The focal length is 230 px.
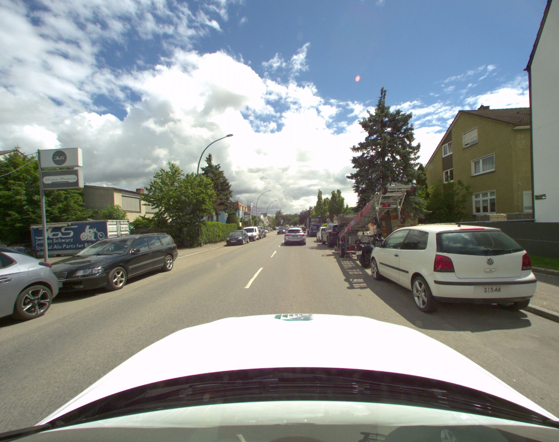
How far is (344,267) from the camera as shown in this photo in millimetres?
8353

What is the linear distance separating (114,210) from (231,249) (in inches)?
459

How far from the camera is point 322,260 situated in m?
10.4

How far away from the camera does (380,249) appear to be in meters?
5.95

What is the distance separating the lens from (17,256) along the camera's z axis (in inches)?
180

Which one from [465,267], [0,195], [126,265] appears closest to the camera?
[465,267]

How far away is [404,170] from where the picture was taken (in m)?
17.3

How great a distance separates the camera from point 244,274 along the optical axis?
7671mm

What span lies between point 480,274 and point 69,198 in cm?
2982

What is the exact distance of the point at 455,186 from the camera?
18016 millimetres

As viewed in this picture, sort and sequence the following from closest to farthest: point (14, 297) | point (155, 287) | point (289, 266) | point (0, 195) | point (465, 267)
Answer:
1. point (465, 267)
2. point (14, 297)
3. point (155, 287)
4. point (289, 266)
5. point (0, 195)

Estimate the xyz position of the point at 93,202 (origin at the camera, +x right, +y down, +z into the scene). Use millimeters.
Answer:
(-18549, -1826, 24430)

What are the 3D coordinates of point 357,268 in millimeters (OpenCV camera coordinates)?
(2754, 1653, 8092)

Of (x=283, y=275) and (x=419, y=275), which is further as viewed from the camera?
(x=283, y=275)

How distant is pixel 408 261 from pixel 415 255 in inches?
7.3

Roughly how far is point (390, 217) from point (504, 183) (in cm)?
820

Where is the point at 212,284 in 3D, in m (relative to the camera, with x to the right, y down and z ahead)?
(-1.81, 1.71, 6.45)

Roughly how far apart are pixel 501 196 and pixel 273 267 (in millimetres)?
18921

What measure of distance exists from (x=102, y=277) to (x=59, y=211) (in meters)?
21.2

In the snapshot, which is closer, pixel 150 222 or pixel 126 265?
pixel 126 265

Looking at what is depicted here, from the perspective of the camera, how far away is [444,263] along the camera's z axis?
3.61 metres

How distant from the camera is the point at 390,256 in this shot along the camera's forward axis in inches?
205

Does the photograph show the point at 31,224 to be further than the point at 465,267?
Yes
